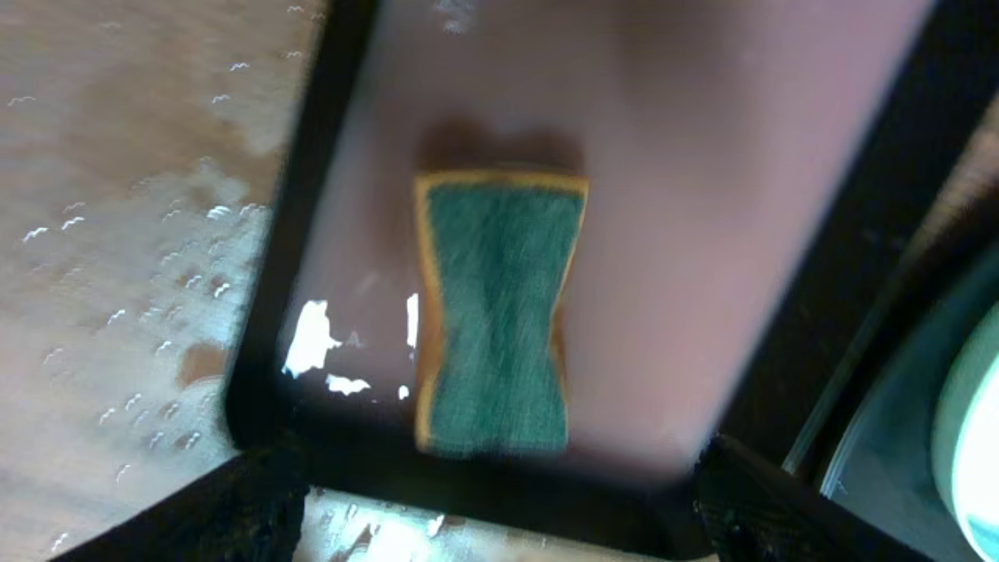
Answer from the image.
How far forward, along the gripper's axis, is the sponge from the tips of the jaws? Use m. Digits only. 0.08
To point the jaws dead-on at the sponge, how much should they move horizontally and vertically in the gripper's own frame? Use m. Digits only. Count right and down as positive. +0.00, -0.02
